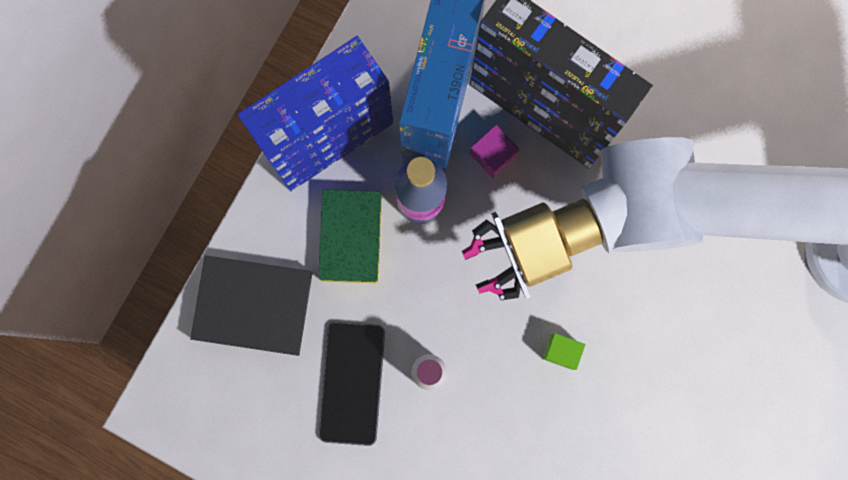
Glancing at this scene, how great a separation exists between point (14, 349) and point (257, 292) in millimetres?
1127

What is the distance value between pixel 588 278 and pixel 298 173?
0.386m

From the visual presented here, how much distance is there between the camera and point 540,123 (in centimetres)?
151.5

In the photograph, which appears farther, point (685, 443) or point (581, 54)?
point (685, 443)

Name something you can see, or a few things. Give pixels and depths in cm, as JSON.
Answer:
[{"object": "box", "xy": [251, 305], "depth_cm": 151.9}, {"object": "bottle", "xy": [429, 372], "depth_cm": 143.5}]

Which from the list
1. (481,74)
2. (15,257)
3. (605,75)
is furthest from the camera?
(15,257)

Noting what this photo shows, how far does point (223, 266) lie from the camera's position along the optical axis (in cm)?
152.4

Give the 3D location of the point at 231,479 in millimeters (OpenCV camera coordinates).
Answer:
(-238, 296, 1523)

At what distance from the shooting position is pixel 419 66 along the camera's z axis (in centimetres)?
130.1

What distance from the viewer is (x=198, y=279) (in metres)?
1.549

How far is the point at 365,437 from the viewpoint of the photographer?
4.990 ft

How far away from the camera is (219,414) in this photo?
1532mm

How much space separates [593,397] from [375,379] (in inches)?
10.71

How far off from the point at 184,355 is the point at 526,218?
47.5 centimetres

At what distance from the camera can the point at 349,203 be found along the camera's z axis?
1.532 m

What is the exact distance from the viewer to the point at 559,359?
4.902 ft

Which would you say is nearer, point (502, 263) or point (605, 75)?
point (605, 75)

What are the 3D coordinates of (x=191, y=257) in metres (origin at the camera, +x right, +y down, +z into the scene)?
(-0.467, 0.035, 2.477)
